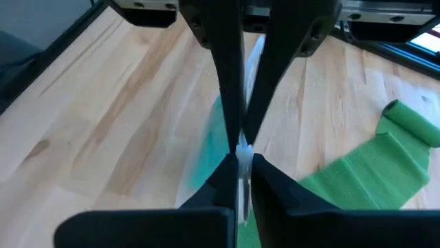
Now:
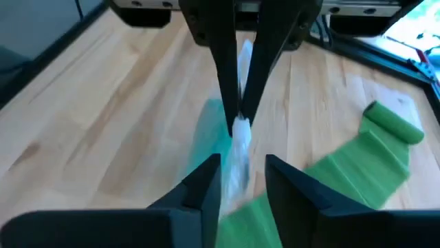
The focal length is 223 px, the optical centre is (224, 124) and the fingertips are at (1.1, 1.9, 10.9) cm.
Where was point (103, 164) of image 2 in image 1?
[111, 162]
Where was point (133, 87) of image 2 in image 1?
[142, 80]
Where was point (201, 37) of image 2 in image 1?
[205, 42]
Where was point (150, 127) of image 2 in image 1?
[160, 123]
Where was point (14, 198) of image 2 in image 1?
[24, 196]
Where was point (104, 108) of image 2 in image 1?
[114, 102]
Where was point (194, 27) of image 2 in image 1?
[197, 33]
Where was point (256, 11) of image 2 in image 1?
[266, 15]
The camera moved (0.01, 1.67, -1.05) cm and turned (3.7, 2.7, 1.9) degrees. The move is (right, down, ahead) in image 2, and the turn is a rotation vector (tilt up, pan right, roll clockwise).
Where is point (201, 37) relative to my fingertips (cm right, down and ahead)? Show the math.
In image 1: (205, 42)
Lens distortion: small
Corrected for the turn = (205, 42) rotated by (-3.7, -2.7, -1.9) degrees = (192, 58)
Shift in y = 58 − 37 = 21 px
Pixels from centre = 58 − 124 = -66 px
Depth = (focal length × move down − pixels from centre × move ahead) / shift = (223 × 1.67 − (-66) × (-1.05)) / 21 = (372.41 − 69.3) / 21 = 303.11 / 21 = 14.4 cm
Right of the camera = (x − centre x) × depth / focal length = (201 − 224) × 14.4 / 223 = -1.5 cm
Down from the camera = (y − centre y) × depth / focal length = (37 − 124) × 14.4 / 223 = -5.6 cm
Offset = (right, down, depth) − fingertips = (-1.5, -5.6, 14.4) − (1.1, 1.9, 10.9) = (-2.6, -7.5, 3.5) cm
Between the fingers? no
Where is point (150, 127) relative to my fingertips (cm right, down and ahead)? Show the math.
In image 1: (160, 123)
Lens distortion: small
Corrected for the turn = (160, 123) rotated by (-3.7, -2.7, -1.9) degrees = (149, 140)
Shift in y = 140 − 127 = 13 px
Pixels from centre = 140 − 124 = 16 px
Depth = (focal length × move down − pixels from centre × move ahead) / shift = (223 × 1.67 − 16 × (-1.05)) / 13 = (372.41 − (-16.8)) / 13 = 389.21 / 13 = 29.9 cm
Right of the camera = (x − centre x) × depth / focal length = (150 − 224) × 29.9 / 223 = -9.9 cm
Down from the camera = (y − centre y) × depth / focal length = (127 − 124) × 29.9 / 223 = 0.4 cm
Offset = (right, down, depth) − fingertips = (-9.9, 0.4, 29.9) − (1.1, 1.9, 10.9) = (-11.0, -1.5, 19.0) cm
Between the fingers? no
